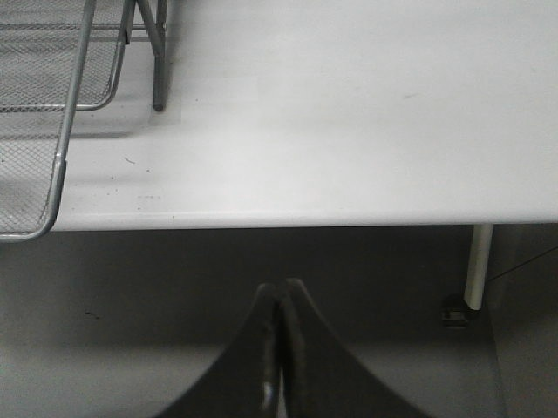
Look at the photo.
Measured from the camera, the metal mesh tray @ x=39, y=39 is 442 mm away.
